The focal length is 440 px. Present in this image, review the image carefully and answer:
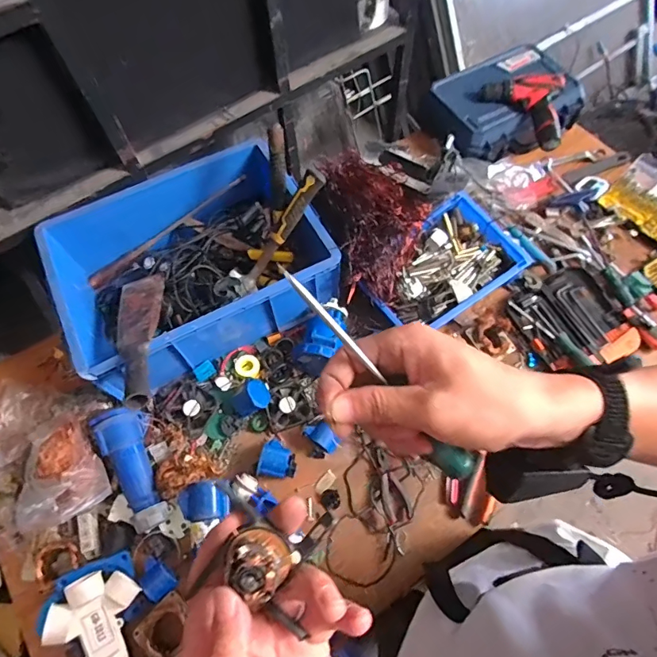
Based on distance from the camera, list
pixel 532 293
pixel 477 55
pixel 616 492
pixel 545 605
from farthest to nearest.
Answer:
pixel 477 55 → pixel 532 293 → pixel 545 605 → pixel 616 492

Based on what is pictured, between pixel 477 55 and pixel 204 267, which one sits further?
pixel 477 55

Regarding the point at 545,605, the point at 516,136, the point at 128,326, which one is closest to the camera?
the point at 545,605

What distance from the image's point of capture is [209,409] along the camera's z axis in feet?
2.731

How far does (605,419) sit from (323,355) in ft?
1.882

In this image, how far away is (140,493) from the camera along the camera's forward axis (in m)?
0.745

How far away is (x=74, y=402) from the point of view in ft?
2.851

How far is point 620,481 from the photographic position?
0.337m

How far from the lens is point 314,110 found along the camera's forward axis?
4.811 feet

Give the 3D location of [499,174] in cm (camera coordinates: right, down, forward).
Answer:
(41.7, -37.7, 108.2)

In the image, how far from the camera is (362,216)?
817mm

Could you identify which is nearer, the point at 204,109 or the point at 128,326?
the point at 128,326

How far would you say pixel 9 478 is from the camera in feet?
2.724

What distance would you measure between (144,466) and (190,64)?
75.6 cm

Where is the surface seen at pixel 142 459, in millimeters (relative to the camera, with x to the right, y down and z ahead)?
(-325, 228, 774)

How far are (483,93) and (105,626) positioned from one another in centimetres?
130.6

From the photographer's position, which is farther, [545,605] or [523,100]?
[523,100]

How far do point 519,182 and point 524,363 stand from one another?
46.9 centimetres

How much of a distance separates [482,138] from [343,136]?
1.896 ft

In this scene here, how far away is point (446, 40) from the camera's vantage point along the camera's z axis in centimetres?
176.4

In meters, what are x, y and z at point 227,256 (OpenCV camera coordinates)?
(-0.215, -0.153, 0.944)

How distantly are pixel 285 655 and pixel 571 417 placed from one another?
0.197 meters

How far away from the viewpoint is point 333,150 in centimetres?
155.2
